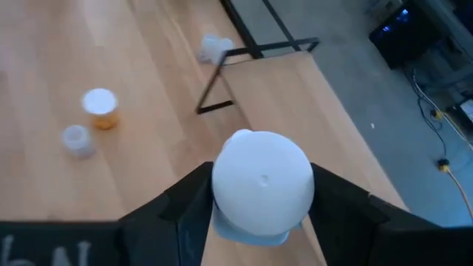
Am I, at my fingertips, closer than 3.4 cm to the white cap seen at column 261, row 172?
Yep.

